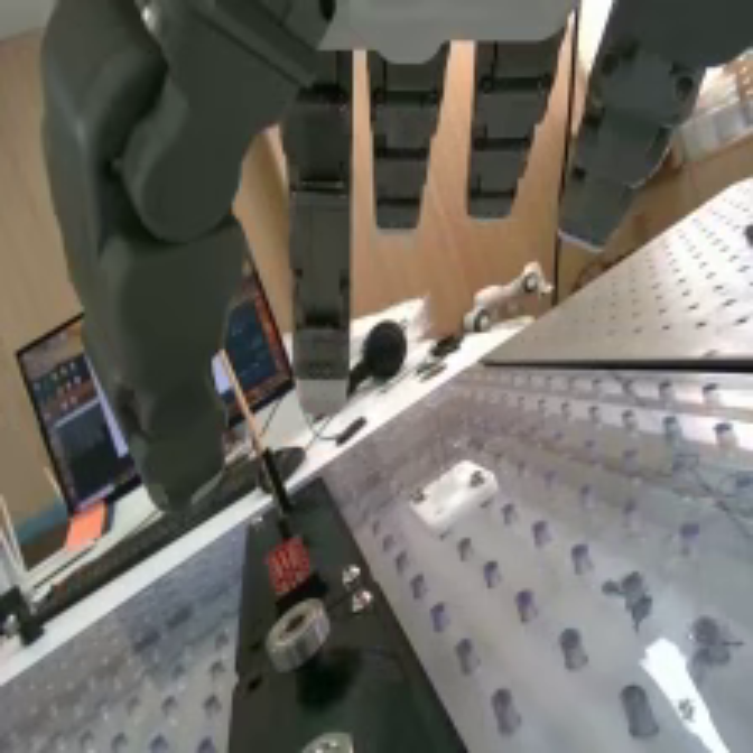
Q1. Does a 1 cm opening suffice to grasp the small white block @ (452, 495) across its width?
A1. No.

